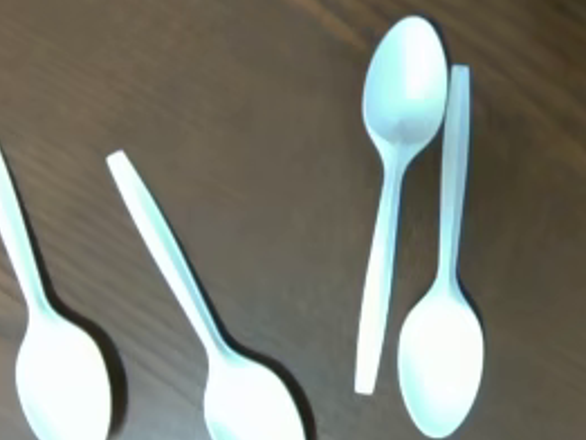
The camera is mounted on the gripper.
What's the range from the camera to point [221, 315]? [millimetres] 330
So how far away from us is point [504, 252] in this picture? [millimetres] 325
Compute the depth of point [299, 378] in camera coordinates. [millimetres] 324
